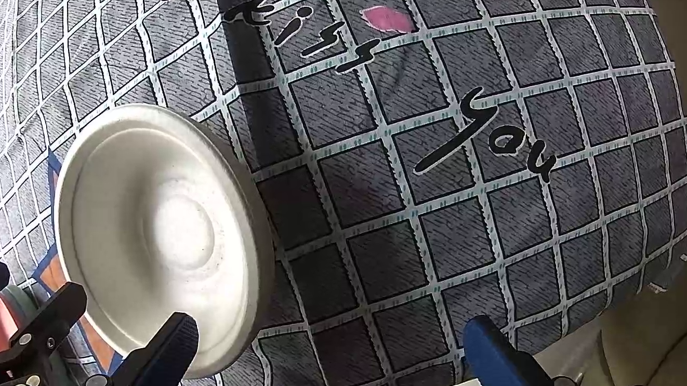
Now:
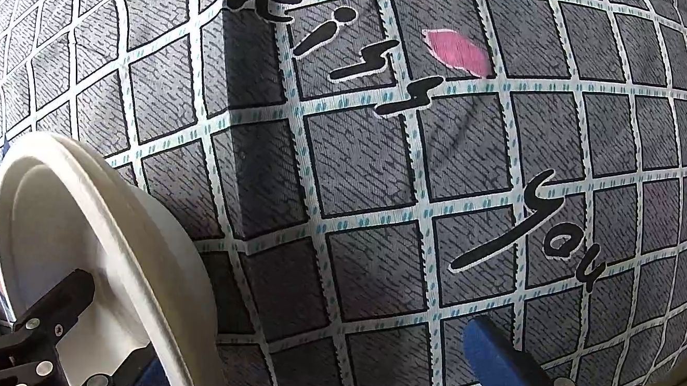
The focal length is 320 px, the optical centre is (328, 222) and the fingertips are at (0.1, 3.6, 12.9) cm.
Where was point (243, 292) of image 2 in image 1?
[263, 215]
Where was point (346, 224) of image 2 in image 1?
[330, 151]
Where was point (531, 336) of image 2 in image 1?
[502, 225]
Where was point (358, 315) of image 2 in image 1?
[353, 220]
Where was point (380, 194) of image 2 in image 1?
[350, 125]
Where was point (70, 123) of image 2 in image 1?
[112, 123]
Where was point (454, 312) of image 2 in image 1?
[428, 208]
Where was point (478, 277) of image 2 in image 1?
[439, 176]
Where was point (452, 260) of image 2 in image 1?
[414, 165]
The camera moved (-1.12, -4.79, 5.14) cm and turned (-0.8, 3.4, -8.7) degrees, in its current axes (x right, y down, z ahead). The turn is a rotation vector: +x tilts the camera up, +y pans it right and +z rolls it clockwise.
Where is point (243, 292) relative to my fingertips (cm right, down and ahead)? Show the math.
Match in image 1: (263, 215)
Lens distortion: small
Corrected for the turn = (263, 215) rotated by (0.8, -3.4, 8.7) degrees = (245, 199)
Disparity in y = 199 - 292 = -93 px
Pixels from centre = 199 - 222 = -23 px
Depth = (focal length · move down - pixels from centre · move ahead) / disparity = (320 · (-4.79) - (-23) · 5.14) / (-93) = (-1532.8 - (-118.22)) / (-93) = -1414.58 / (-93) = 15.2 cm
Right of the camera ≈ -4.2 cm
Down from the camera ≈ 3.5 cm
From the fingertips = (right, down, depth) - fingertips = (-4.2, 3.5, 15.2) - (0.1, 3.6, 12.9) = (-4.3, -0.1, 2.3) cm
If I closed now, would that point be between the fingertips? no
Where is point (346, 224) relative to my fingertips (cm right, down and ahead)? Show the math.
Match in image 1: (330, 151)
Lens distortion: small
Corrected for the turn = (330, 151) rotated by (0.8, -3.4, 8.7) degrees = (322, 146)
Disparity in y = 146 - 224 = -78 px
Pixels from centre = 146 - 222 = -76 px
Depth = (focal length · move down - pixels from centre · move ahead) / disparity = (320 · (-4.79) - (-76) · 5.14) / (-78) = (-1532.8 - (-390.64)) / (-78) = -1142.16 / (-78) = 14.6 cm
Right of the camera = (x - centre x) · depth / focal length = (346 - 328) · 14.6 / 320 = 0.8 cm
Down from the camera = (y - centre y) · depth / focal length = (224 - 222) · 14.6 / 320 = 0.1 cm
From the fingertips = (right, down, depth) - fingertips = (0.8, 0.1, 14.6) - (0.1, 3.6, 12.9) = (0.7, -3.5, 1.7) cm
If I closed now, would that point be between the fingertips? no
